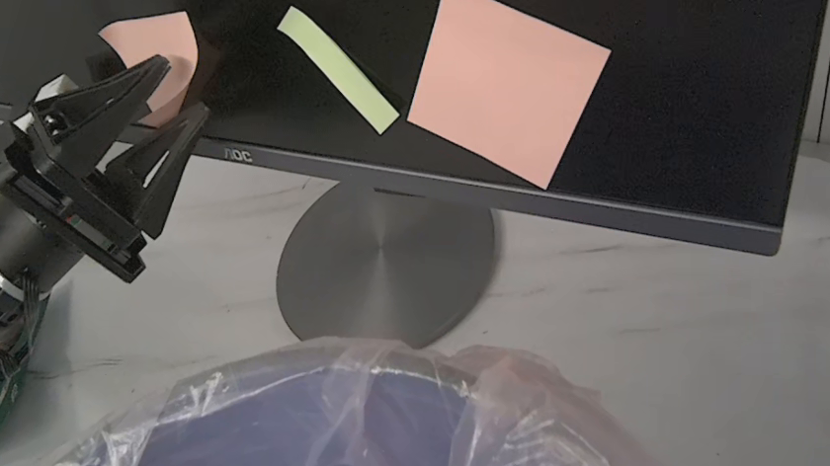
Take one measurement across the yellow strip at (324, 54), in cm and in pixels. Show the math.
True span ≈ 7.8 cm
Edges: (286, 13), (390, 124)
Span in pixels = sqrt((390 - 286)^2 + (124 - 13)^2) = 152 px
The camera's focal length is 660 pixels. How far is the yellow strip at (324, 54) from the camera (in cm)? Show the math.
Depth = focal length * true span / span in pixels = 660 * 7.8 / 152 = 33.9 cm
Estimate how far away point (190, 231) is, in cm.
70.3
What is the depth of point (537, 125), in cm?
32.0
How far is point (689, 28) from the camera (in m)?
0.261
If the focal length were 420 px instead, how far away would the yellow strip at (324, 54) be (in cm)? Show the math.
Depth = focal length * true span / span in pixels = 420 * 7.8 / 152 = 21.6 cm
